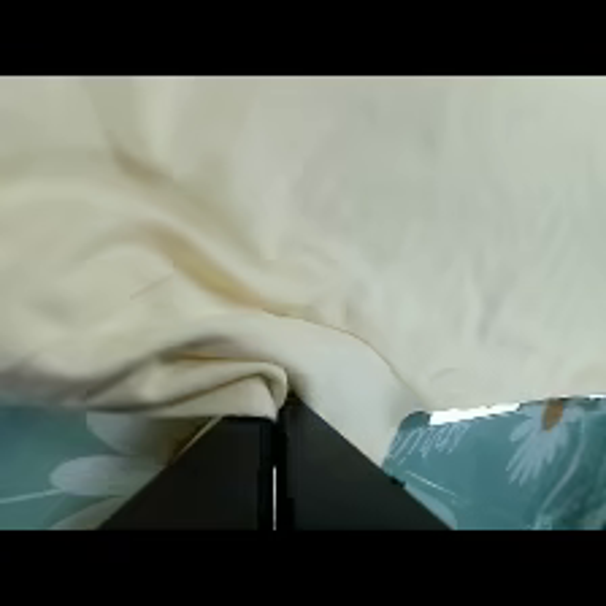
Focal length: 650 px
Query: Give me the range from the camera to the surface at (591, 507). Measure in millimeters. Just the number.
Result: 624
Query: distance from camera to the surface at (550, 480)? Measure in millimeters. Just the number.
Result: 510
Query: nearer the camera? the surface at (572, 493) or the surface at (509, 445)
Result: surface at (509, 445)
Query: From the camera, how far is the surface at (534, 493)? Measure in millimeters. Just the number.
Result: 494
